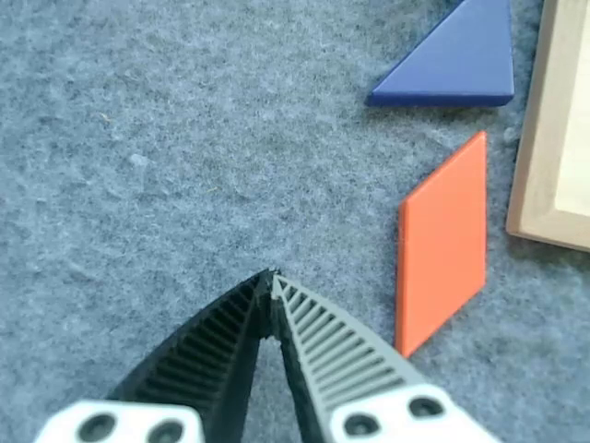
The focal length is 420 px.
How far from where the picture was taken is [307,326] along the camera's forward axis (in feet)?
0.335

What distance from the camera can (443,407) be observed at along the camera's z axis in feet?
0.244

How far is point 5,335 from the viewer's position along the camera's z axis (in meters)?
0.132

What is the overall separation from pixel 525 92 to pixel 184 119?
11.4 cm

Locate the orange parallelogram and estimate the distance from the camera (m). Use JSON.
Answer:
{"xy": [442, 244], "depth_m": 0.127}

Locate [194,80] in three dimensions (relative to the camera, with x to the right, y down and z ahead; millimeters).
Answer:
(-33, -47, 140)

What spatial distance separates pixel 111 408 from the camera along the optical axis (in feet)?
0.239

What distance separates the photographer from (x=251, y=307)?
0.110 meters

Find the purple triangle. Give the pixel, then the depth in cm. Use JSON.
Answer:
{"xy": [461, 61], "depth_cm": 13.1}

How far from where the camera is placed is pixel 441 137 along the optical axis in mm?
139

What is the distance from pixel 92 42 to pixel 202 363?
0.114 meters

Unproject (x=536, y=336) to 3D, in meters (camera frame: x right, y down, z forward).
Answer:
(0.077, 0.036, 0.133)

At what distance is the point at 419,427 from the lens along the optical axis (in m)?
0.070

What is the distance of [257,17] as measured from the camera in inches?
5.58

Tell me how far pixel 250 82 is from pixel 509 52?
0.273 feet

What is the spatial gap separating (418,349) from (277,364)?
45mm
